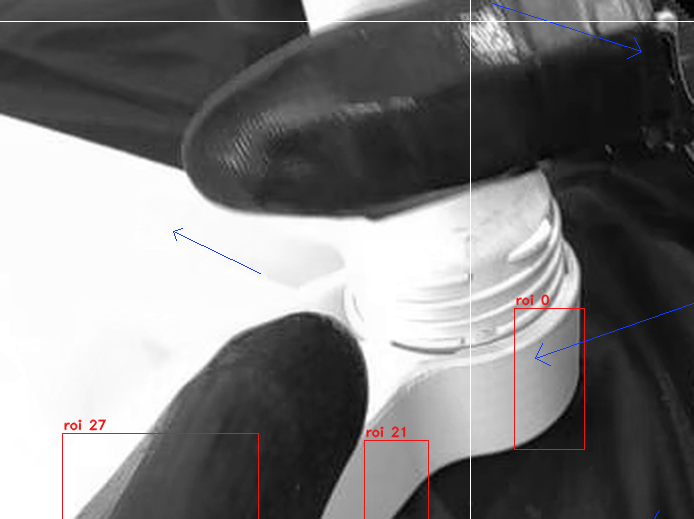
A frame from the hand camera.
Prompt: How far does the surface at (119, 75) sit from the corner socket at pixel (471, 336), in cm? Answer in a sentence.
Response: Measured point to point, the corner socket at pixel (471, 336) and the surface at (119, 75) are 26.1 centimeters apart.

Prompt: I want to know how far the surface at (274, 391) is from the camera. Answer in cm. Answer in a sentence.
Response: From the viewpoint of this photo, the surface at (274, 391) is 7.9 centimeters away.

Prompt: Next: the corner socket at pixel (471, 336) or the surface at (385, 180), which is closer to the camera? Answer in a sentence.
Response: The nearer to the camera, of the corner socket at pixel (471, 336) and the surface at (385, 180), is the surface at (385, 180).

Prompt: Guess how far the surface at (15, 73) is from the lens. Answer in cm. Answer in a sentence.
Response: The surface at (15, 73) appears at a camera distance of 39.4 centimeters.

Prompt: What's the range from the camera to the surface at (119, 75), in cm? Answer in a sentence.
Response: Relative to the camera, the surface at (119, 75) sits at a depth of 37.7 centimeters.

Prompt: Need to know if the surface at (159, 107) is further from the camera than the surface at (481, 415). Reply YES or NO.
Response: YES

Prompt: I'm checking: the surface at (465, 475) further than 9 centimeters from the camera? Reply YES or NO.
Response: YES

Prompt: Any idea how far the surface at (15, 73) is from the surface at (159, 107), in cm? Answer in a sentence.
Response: Taking depth into account, the surface at (15, 73) and the surface at (159, 107) are 8.2 centimeters apart.

